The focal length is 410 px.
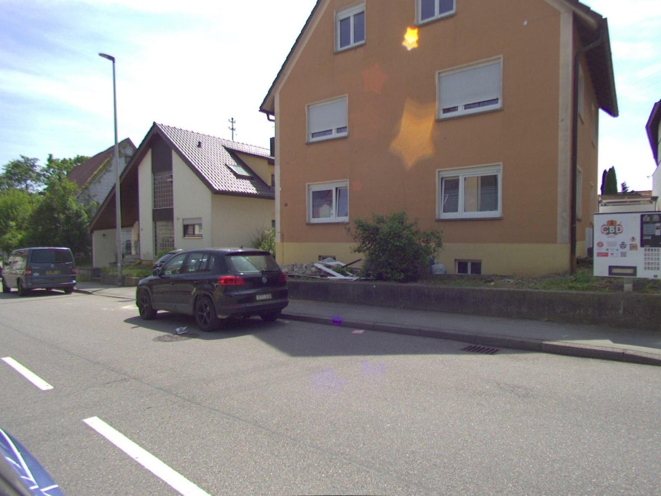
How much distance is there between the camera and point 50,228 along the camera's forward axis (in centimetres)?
3137

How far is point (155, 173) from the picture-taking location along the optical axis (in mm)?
24140

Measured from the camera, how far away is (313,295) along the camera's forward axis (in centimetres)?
1101

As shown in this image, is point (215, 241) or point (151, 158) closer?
point (215, 241)

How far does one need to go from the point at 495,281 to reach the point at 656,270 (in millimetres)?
2970

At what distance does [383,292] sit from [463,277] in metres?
2.42

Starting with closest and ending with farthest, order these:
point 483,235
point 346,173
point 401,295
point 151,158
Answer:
point 401,295, point 483,235, point 346,173, point 151,158

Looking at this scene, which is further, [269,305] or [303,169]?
[303,169]

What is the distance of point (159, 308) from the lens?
9241 mm

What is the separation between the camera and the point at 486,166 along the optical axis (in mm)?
11115

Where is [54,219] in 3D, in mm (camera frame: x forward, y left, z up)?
(31468, 20621, 2060)

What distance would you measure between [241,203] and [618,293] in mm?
18570

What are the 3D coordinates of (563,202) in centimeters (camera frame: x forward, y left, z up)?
(997, -573, 109)

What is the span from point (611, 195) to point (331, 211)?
41.9 feet

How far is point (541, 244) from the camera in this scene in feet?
33.8

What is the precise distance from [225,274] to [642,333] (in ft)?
23.0

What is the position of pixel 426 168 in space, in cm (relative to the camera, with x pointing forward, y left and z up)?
(1210, -284, 228)

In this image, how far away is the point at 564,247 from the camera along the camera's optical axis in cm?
999

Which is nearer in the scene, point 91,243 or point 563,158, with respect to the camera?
point 563,158

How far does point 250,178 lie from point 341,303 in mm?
14625

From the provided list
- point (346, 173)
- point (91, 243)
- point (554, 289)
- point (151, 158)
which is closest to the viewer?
point (554, 289)

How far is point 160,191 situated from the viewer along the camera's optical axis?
78.8 feet

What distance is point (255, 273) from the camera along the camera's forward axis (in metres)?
8.20
